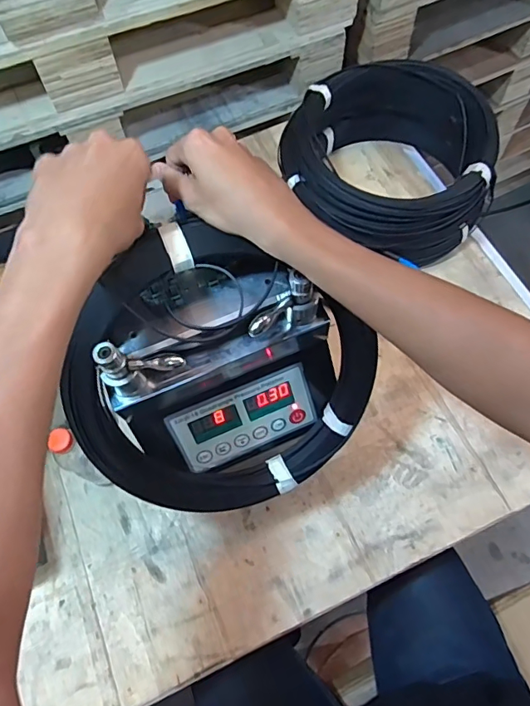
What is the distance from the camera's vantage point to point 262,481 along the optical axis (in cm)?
50.9

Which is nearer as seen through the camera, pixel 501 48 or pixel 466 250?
pixel 466 250

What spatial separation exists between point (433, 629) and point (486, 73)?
1.267 m

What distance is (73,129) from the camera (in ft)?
2.765

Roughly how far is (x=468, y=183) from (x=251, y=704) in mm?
717

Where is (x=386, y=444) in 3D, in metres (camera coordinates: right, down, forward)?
(0.164, 0.123, 0.638)

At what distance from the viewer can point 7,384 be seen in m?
0.256

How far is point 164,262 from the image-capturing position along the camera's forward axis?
0.387m

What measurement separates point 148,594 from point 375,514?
0.299m

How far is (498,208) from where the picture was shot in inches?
72.31

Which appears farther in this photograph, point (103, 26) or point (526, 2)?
point (526, 2)

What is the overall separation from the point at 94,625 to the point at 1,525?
16.23 inches

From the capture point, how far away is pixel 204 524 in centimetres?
61.2

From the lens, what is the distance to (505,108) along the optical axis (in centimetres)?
129.0

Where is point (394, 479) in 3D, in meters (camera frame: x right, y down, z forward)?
(0.169, 0.166, 0.621)

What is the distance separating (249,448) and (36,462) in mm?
293

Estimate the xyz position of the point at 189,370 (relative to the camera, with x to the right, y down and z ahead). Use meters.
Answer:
(-0.070, 0.017, 0.441)

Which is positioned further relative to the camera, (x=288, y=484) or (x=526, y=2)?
(x=526, y=2)

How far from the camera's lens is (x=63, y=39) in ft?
2.355

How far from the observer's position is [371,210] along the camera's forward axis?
67.6 cm

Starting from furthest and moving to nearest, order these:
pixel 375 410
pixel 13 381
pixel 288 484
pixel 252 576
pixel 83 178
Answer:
pixel 375 410 → pixel 252 576 → pixel 288 484 → pixel 83 178 → pixel 13 381

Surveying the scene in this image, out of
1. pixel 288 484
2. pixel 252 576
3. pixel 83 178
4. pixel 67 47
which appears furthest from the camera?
pixel 67 47

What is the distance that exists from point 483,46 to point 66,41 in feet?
3.240
